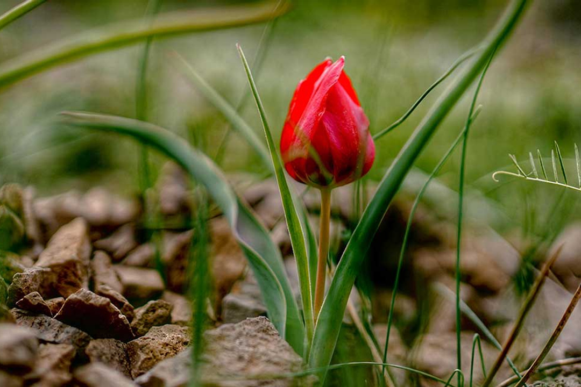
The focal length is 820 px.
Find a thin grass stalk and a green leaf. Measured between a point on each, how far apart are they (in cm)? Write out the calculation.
Thin grass stalk: pixel (460, 189), depth ≈ 26.4 cm
Green leaf: pixel (288, 206), depth ≈ 27.5 cm
Gap in the image plane ≈ 5.6 cm
Depth gap = 27.5 - 26.4 = 1.1 cm
Distance = √(gap in the image plane² + depth gap²) = √(5.6² + 1.1²) = 5.7 cm
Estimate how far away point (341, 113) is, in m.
0.272
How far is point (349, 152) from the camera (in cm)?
27.3
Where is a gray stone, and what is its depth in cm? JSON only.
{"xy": [156, 347], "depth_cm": 26.6}
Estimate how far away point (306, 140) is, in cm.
26.9
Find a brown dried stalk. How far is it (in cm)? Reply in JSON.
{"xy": [522, 315], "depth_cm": 25.2}
